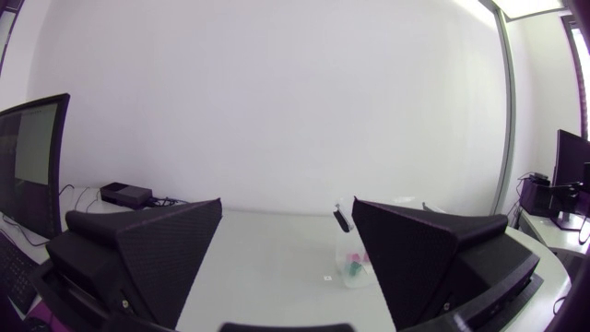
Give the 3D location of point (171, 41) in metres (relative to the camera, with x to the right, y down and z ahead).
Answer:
(-0.491, -0.469, 0.710)

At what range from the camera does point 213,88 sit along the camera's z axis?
747 millimetres

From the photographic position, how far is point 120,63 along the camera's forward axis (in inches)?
27.96

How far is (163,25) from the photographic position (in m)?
0.696

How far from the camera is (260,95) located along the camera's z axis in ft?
2.484

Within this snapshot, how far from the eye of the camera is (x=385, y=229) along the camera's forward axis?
7.2 centimetres

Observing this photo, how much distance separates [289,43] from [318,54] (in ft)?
0.387

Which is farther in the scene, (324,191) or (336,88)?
(324,191)

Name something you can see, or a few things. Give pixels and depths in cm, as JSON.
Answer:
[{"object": "container", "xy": [350, 266], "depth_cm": 38.8}]

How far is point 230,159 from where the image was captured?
2.585 ft

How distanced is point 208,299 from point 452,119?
117.2 centimetres

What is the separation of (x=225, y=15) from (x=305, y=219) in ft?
2.902

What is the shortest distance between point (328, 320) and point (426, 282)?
38.5 centimetres

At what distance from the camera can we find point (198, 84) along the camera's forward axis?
0.743 meters

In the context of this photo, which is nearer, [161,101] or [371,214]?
[371,214]

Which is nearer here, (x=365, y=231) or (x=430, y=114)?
(x=365, y=231)

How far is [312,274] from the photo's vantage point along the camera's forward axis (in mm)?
450

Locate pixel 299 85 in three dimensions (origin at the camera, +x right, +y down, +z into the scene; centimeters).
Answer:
(4.8, -24.3, 75.5)
